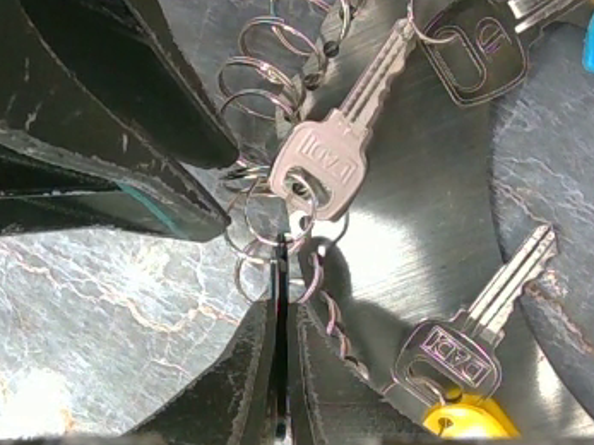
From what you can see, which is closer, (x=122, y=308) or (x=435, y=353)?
(x=435, y=353)

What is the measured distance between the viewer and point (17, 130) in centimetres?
9.0

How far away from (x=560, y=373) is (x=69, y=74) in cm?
13.1

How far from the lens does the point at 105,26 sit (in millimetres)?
126

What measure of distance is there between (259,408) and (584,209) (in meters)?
0.104

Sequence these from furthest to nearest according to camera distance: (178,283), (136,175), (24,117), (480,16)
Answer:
(178,283), (480,16), (136,175), (24,117)

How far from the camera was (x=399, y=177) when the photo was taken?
16.9cm

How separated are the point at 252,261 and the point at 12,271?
80 millimetres

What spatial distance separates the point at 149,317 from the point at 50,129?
0.341 feet

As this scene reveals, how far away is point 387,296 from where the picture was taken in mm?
172

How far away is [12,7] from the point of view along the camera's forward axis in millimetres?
84

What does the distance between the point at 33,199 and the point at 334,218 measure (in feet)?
0.236

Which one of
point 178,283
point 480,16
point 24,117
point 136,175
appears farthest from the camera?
point 178,283

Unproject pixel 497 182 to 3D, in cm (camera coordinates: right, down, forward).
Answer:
(4.9, -1.0, 16.4)

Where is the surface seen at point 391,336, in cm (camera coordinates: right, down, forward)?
(2.4, 2.9, 17.2)

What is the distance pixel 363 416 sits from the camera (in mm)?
86

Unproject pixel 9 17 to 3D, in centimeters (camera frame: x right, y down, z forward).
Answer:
(-3.6, -2.6, 8.3)

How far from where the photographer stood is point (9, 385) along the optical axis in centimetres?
20.9

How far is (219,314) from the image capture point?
0.187 m

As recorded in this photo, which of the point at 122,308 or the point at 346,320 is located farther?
the point at 122,308

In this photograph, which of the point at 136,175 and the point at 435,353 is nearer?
the point at 136,175

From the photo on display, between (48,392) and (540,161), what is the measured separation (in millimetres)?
157

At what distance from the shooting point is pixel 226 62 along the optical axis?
0.592ft
